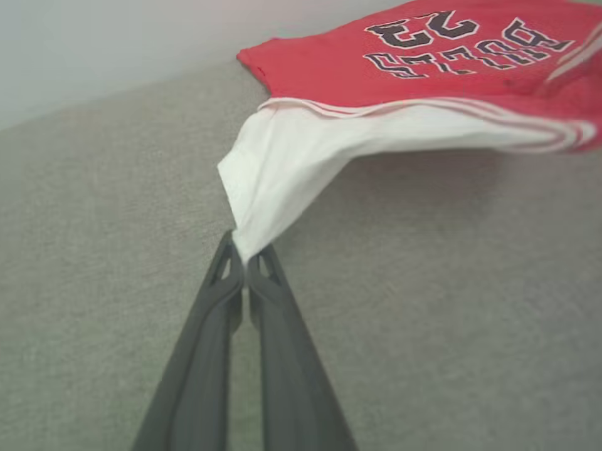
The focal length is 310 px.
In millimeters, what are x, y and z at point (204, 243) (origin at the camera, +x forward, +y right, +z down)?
(173, -56, 11)

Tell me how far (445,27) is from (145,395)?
1.273 ft

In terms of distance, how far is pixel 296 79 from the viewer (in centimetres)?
26.5

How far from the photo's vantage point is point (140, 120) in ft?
0.818

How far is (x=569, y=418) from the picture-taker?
133 millimetres

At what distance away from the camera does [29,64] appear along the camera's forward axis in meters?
0.351

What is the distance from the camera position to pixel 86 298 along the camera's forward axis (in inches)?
6.15

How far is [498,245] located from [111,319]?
8.11 inches

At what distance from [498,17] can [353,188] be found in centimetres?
28.1

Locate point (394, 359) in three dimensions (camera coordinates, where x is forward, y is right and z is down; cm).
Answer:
(14.2, 4.1, 5.9)

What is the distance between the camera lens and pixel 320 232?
176 millimetres

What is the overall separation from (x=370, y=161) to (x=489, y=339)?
0.379 feet

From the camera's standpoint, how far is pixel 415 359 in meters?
0.143

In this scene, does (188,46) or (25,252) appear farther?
(188,46)

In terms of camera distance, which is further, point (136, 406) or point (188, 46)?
point (188, 46)

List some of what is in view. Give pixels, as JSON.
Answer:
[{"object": "white sleeve", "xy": [287, 156]}]

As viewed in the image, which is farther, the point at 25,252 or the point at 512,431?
the point at 25,252

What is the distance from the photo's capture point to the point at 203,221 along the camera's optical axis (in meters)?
0.182
